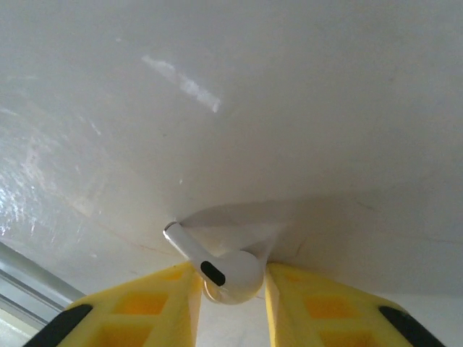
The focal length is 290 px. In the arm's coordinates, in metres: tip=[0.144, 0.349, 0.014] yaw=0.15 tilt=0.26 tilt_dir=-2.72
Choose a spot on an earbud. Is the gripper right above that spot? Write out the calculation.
Earbud: pixel (232, 275)
Going straight down, the gripper lands at: (234, 275)
Error right in the picture ≈ 0.001 m
Error up in the picture ≈ 0.010 m
Picture right, in the arm's axes = (cos(yaw), sin(yaw)) = (cos(0.15), sin(0.15)) = (0.989, 0.149)
Picture up, in the arm's axes = (-sin(yaw), cos(yaw)) = (-0.149, 0.989)
Move = error right · picture right + error up · picture up = 0.001 · (0.989, 0.149) + 0.010 · (-0.149, 0.989) = (-0.001, 0.010) m
New position = tip + move = (0.144, 0.349) + (-0.001, 0.010) = (0.143, 0.359) m
Distance to move = √((-0.001)² + 0.010²) = 0.010 m
Lined up (within 0.02 m)? 0.010 < 0.02, so yes
